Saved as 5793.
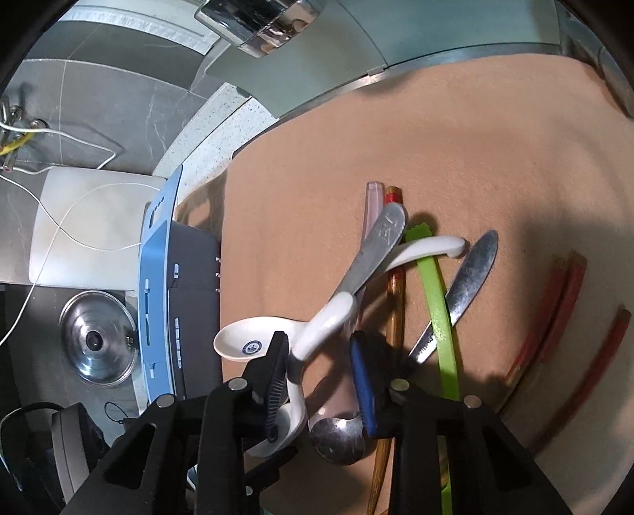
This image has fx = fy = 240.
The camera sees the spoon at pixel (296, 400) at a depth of twelve centimetres.
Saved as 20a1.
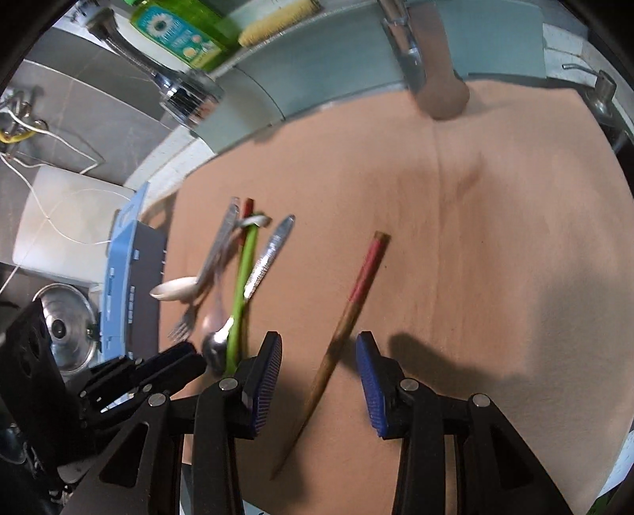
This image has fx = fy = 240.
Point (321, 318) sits seventeen centimetres from the camera.
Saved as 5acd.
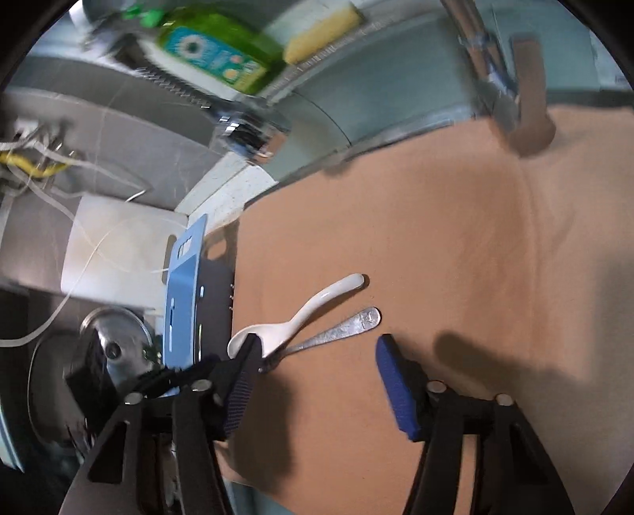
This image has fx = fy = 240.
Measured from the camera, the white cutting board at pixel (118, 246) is forty-eight centimetres away.
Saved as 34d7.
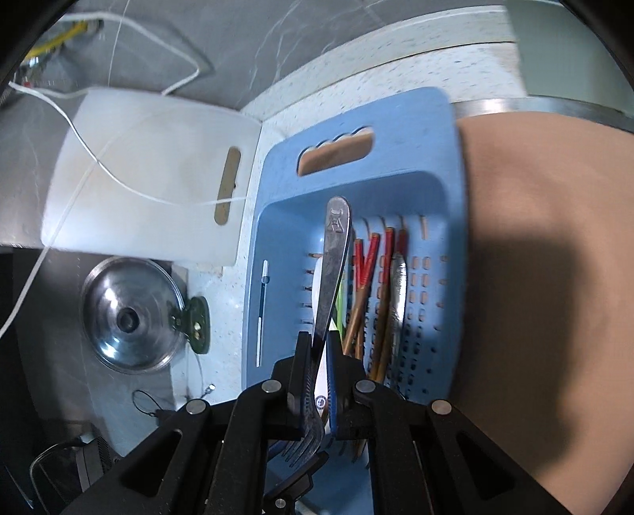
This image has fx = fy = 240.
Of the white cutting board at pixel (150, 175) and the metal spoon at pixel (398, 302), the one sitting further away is the white cutting board.
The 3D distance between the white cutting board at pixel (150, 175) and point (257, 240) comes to twenty-four centimetres.
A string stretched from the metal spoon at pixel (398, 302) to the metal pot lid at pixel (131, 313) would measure fifty-six centimetres.
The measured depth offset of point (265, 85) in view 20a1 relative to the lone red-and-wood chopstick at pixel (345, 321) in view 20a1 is seven centimetres.
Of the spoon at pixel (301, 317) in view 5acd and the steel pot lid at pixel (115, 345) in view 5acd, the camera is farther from the steel pot lid.
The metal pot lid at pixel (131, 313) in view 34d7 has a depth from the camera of forty-four centimetres.
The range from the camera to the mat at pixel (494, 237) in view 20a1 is twelve centimetres.
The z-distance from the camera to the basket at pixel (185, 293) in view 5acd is forty-four centimetres.
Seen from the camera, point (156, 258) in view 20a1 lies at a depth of thirty-one centimetres.
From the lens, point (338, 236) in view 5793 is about fourteen centimetres away.
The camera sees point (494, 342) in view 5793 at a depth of eight centimetres.
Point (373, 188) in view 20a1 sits sixteen centimetres from the camera.
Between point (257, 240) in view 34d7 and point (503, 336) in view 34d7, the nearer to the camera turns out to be point (503, 336) in view 34d7.
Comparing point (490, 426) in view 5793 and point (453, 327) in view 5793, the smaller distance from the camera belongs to point (490, 426) in view 5793.
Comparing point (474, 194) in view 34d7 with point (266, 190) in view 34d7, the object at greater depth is point (266, 190) in view 34d7.
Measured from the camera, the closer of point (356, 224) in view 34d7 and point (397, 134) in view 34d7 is point (397, 134) in view 34d7.
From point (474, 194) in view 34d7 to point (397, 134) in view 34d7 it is seven centimetres.
